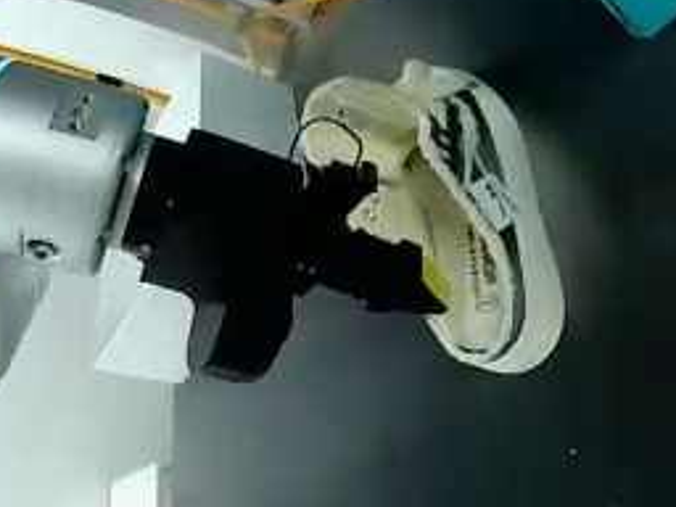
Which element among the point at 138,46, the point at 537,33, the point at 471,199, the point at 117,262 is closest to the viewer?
the point at 471,199

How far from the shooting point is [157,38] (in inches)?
86.81

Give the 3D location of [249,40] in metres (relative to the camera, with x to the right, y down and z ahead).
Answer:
(-0.364, -0.953, 2.326)

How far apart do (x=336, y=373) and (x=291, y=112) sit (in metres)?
0.369

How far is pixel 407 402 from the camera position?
0.424 metres

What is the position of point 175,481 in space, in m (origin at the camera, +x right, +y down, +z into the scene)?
(-0.238, 0.336, 0.748)

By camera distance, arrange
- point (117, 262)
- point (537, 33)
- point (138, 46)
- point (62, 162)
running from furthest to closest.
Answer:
point (138, 46) → point (117, 262) → point (537, 33) → point (62, 162)

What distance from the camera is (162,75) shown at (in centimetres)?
219.3

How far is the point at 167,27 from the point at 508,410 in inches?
91.93

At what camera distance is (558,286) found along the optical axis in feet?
1.108

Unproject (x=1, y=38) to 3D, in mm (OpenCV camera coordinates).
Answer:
(-1290, -919, 1812)

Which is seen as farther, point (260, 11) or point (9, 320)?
point (260, 11)

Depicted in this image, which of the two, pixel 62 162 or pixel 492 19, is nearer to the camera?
pixel 62 162

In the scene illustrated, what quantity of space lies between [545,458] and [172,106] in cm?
62.6

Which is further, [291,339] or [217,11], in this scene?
[217,11]

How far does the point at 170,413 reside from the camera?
5.576 feet

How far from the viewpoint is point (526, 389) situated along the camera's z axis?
340 millimetres

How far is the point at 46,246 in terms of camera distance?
0.748 ft

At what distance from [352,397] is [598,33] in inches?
14.41

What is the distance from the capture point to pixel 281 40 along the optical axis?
242.7 cm

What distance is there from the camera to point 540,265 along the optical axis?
33.8cm

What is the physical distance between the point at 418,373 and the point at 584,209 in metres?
0.179

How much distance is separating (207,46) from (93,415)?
1644 mm
